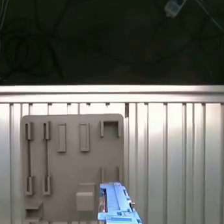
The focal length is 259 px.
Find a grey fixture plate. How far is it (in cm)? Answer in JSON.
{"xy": [73, 164], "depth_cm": 52.5}
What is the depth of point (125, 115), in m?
0.54
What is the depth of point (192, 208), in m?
0.54
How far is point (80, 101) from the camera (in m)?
0.53
